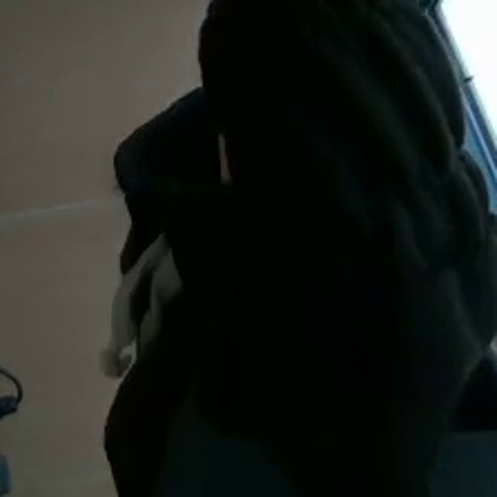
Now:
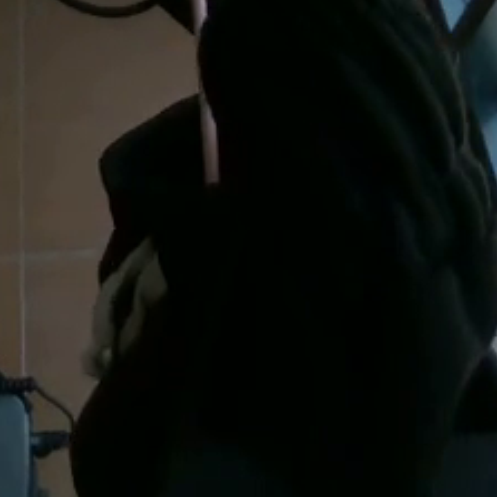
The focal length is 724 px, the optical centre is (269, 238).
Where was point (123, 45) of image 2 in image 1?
out of view
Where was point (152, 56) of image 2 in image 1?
[65, 5]
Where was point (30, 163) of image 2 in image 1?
out of view
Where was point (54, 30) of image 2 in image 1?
out of view
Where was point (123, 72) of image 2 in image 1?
[36, 24]
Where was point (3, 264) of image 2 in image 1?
out of view
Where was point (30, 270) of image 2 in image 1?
out of view
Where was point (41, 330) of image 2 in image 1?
out of view
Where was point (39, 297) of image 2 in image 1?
out of view
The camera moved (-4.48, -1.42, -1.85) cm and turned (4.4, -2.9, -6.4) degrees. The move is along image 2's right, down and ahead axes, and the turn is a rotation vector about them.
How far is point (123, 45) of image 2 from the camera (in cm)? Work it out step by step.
Match in image 1: out of view, so can't triangulate
Depth: about 153.8 cm
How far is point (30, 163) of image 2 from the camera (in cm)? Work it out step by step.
Match in image 1: out of view, so can't triangulate
Depth: about 138.5 cm
